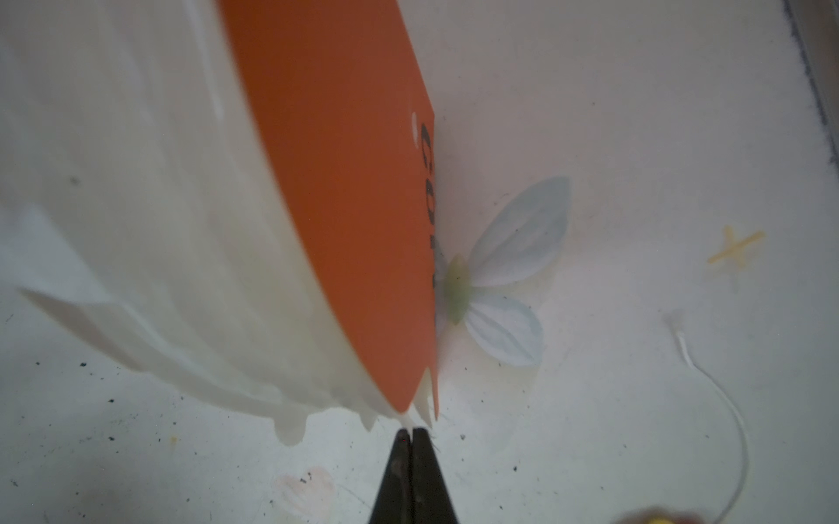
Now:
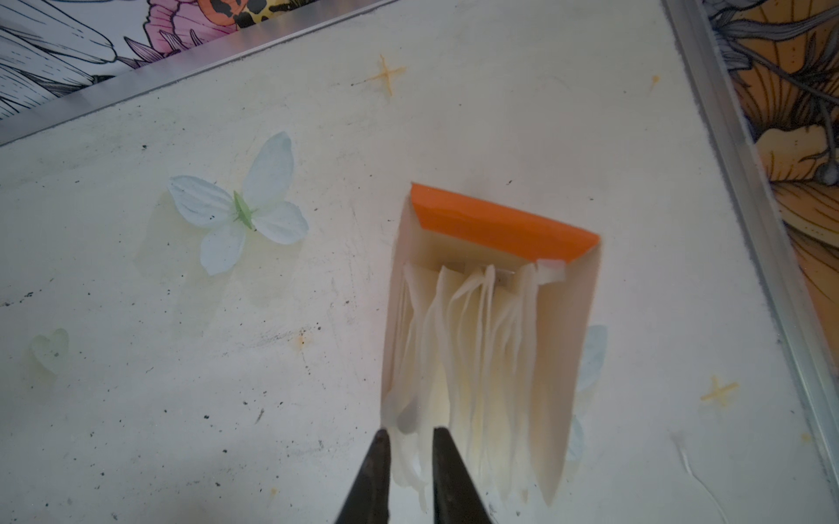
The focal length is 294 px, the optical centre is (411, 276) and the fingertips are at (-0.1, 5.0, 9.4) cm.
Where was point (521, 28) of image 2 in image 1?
out of view
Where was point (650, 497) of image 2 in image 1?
[635, 401]
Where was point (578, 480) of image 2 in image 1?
[538, 389]
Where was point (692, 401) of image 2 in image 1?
[695, 268]
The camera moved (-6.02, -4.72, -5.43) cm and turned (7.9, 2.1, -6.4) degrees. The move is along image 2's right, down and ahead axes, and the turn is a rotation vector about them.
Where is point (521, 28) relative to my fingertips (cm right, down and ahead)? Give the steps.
In image 1: out of view, so can't triangulate
Estimated depth: about 21.8 cm
Right of the camera: about 8.2 cm
Down from the camera: about -17.3 cm
Offset = (right, down, depth) - fingertips = (8.2, -17.3, 21.8) - (-0.1, 5.0, 9.4) = (8.3, -22.3, 12.4) cm
Would the fingertips close on that exact spot? no
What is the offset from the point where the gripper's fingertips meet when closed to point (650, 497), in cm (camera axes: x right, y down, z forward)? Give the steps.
In image 1: (635, 401)
Lens distortion: small
With the camera's turn undone = (635, 401) rotated by (-7.9, -2.1, 6.4) degrees = (617, 474)
Disparity in x = 617 - 650 = -33 px
Pixels from centre = 617 - 411 = 206 px
Depth = (focal length * move right - pixels from centre * move ahead) / disparity = (294 * (-6.02) - 206 * (-5.43)) / (-33) = (-1769.88 - (-1118.58)) / (-33) = -651.3 / (-33) = 19.7 cm
Right of the camera: about 16.2 cm
Down from the camera: about 13.8 cm
Offset = (right, down, depth) - fingertips = (16.2, 13.8, 19.7) - (-0.1, 5.0, 9.4) = (16.3, 8.8, 10.3) cm
Would the fingertips close on that exact spot? no
